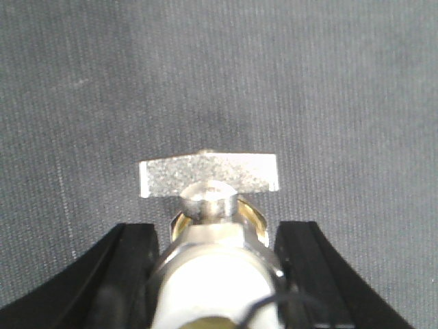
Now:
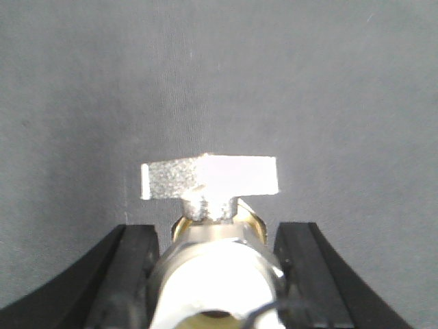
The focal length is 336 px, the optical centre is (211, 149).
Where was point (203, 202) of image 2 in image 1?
moved
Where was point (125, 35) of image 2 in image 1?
out of view
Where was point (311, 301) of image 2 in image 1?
on the gripper
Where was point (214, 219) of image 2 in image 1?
moved
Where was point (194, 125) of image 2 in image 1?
[193, 75]
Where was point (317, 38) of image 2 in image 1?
out of view
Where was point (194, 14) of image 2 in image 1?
out of view
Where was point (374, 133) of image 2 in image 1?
out of view
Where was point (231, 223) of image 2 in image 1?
moved
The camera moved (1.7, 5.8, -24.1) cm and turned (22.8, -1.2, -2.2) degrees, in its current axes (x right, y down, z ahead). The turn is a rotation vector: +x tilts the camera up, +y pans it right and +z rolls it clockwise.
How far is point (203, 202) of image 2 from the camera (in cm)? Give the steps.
Match in image 1: it moved, so can't triangulate
Estimated depth ~ 10.7 cm
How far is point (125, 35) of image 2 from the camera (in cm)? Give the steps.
Match in image 1: out of view, so can't triangulate
Estimated depth ~ 43.0 cm
